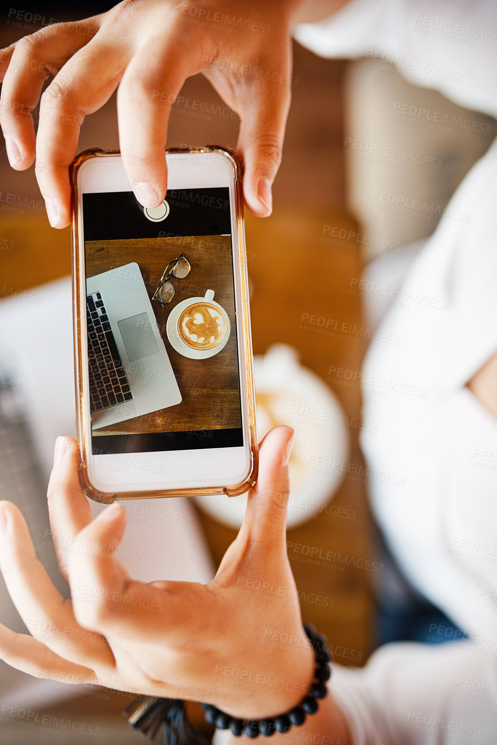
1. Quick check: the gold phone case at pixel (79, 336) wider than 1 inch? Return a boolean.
True
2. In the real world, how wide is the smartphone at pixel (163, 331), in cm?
7.5 centimeters.
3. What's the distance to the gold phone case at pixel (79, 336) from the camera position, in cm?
20.6 centimeters.
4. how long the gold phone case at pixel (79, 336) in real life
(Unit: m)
0.148 meters.
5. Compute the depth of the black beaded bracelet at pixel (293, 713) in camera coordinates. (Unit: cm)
22.1 centimeters.
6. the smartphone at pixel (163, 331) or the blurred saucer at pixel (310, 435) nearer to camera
The smartphone.
